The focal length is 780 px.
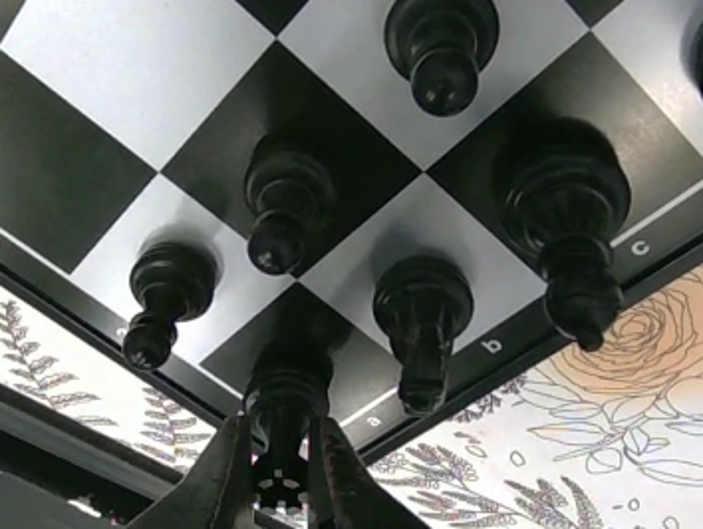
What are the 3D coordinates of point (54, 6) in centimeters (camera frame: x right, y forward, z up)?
(-4.5, 11.7, 3.9)

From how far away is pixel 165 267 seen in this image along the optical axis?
0.14 m

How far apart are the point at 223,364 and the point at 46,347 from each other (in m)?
0.05

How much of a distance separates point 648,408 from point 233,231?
10.5 centimetres

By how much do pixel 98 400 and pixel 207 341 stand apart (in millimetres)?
54

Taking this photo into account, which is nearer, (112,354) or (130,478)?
(112,354)

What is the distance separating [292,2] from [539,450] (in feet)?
0.41

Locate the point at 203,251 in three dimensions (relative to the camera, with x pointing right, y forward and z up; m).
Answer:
(-0.027, 0.142, 0.002)

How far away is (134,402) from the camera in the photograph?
190 mm

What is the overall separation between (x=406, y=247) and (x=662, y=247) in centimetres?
4.3

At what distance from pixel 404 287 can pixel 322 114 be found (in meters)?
0.03

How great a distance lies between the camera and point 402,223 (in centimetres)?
13.6

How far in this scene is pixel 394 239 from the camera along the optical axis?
0.14 m

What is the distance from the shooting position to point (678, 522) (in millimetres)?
202

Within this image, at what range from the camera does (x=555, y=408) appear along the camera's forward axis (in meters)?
0.18

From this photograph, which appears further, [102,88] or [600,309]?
[102,88]

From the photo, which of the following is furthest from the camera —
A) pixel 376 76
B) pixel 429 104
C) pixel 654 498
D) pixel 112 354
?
pixel 654 498

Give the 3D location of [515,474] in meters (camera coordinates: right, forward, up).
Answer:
(0.041, 0.196, -0.053)

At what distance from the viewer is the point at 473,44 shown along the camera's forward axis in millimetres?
108

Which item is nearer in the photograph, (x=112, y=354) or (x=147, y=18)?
(x=147, y=18)

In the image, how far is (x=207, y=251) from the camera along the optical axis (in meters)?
0.14

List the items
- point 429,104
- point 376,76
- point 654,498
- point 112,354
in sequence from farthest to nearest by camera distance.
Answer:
1. point 654,498
2. point 112,354
3. point 376,76
4. point 429,104

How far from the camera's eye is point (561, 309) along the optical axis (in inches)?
4.14
